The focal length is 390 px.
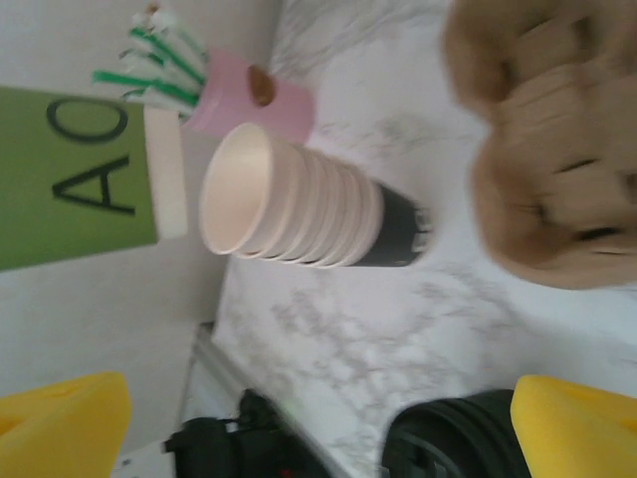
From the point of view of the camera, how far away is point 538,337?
0.929 feet

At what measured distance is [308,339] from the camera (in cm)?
48.8

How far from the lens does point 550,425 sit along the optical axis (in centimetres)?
7.9

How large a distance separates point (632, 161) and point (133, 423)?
0.81 m

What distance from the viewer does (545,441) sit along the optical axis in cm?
8.0

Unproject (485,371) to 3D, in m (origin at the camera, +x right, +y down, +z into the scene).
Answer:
(0.133, 0.103, 0.311)

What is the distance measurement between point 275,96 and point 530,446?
482 millimetres

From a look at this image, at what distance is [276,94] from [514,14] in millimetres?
295

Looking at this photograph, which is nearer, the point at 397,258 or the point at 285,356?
the point at 397,258

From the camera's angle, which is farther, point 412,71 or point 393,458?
point 412,71

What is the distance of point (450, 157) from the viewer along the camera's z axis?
361 millimetres

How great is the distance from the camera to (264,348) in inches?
22.21

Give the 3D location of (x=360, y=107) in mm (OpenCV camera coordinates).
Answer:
(51, -161, 466)

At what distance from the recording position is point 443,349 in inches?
13.46

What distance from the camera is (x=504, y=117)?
0.802 ft

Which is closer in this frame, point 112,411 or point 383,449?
point 112,411

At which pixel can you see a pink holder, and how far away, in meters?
[229, 100], 0.463 meters

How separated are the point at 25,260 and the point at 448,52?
28.0 centimetres
